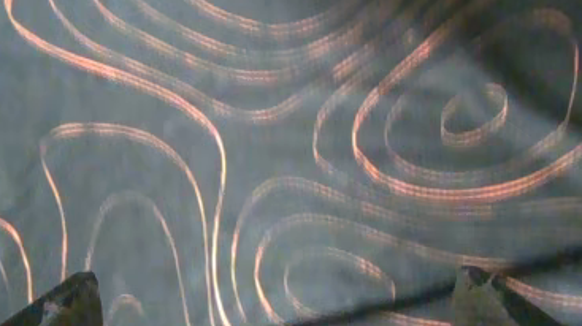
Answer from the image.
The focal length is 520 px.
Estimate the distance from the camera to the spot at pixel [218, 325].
about 22.3 centimeters
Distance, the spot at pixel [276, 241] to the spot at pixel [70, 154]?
about 10.0 centimeters
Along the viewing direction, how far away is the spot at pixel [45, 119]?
about 22.6 centimeters
